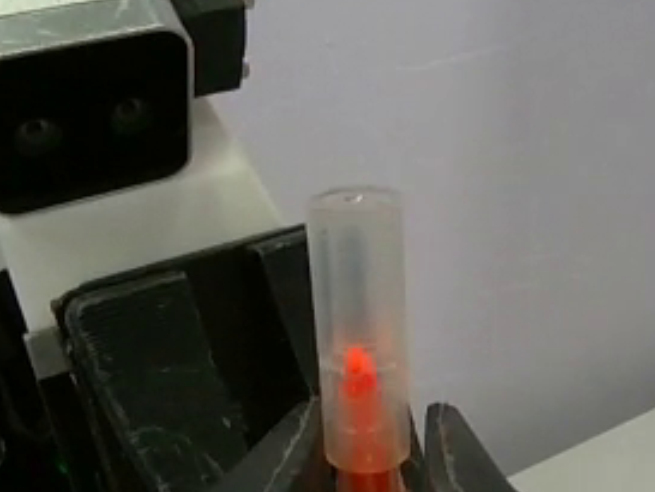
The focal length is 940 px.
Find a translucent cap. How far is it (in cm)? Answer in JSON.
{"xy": [353, 224], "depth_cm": 11.9}
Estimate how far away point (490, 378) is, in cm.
79.3
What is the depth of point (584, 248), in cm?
77.6
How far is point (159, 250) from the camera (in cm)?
19.9
